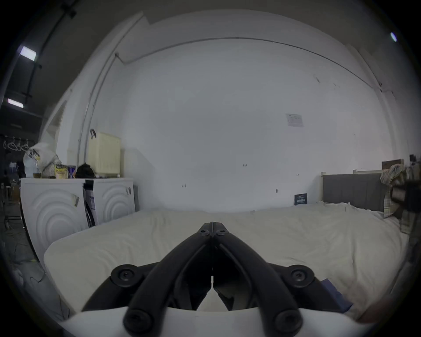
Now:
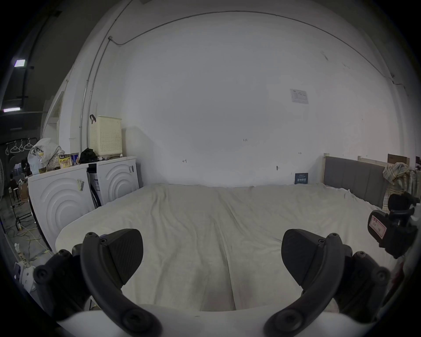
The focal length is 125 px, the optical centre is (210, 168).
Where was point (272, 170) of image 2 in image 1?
[271, 194]
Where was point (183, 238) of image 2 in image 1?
hidden
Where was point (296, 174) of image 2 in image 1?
[295, 196]
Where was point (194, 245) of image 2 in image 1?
hidden
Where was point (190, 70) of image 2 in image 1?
[191, 95]
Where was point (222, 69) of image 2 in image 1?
[222, 95]
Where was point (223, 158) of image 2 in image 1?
[223, 183]
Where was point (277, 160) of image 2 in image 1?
[277, 184]
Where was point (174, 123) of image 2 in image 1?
[174, 147]
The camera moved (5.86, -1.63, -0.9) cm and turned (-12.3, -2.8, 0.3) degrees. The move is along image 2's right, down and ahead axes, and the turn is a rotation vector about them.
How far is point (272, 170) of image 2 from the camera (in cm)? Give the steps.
Match in image 1: (271, 194)
Lens distortion: too large to triangulate
Estimated depth: about 117.4 cm
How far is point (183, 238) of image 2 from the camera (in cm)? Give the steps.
Match in image 1: hidden, so can't triangulate
Estimated depth: about 47.1 cm
